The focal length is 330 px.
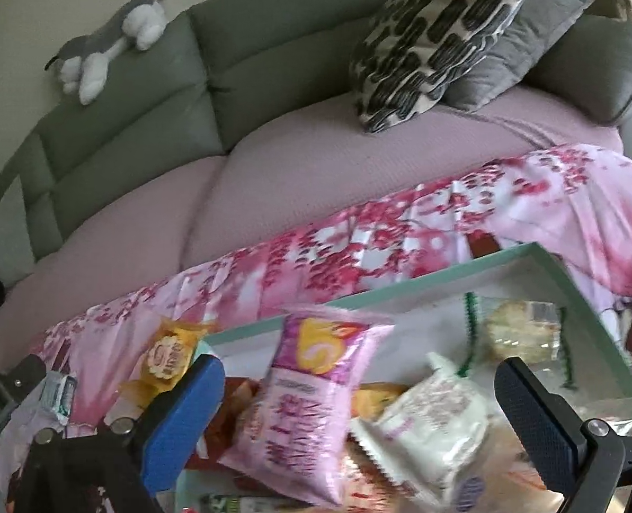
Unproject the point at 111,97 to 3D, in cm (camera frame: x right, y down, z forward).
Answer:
(-70.3, -52.4, 84.0)

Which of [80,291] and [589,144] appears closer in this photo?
[589,144]

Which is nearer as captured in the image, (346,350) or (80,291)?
(346,350)

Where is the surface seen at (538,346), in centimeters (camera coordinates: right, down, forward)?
(13.3, 5.5, 15.8)

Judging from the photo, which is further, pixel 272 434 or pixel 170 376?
pixel 170 376

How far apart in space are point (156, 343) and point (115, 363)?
0.14m

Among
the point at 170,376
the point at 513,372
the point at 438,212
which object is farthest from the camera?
the point at 438,212

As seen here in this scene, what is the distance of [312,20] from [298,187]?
66.4 cm

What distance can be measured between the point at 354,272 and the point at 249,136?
66.8 cm

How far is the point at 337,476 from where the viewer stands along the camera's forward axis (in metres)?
0.12

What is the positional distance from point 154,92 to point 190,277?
0.80m

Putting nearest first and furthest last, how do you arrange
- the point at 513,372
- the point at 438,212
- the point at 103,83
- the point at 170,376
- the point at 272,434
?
the point at 513,372 → the point at 272,434 → the point at 170,376 → the point at 438,212 → the point at 103,83

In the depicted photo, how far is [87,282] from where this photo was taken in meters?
0.56

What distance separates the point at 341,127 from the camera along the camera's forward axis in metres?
0.54

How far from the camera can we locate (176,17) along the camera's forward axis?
31.64 inches

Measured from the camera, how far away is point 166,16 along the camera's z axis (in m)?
0.83

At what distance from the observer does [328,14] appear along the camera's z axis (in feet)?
2.49

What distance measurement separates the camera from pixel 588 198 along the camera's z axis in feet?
0.81

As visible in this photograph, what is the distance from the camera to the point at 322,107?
722mm

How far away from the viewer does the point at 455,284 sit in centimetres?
22.9

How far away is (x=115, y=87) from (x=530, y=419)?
1.22 m

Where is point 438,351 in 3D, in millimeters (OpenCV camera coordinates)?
(84, 66, 208)

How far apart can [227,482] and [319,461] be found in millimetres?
120
